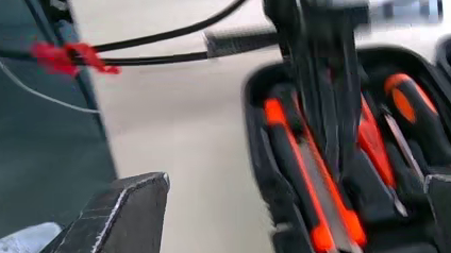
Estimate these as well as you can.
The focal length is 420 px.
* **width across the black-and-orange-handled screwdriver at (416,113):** 2 cm
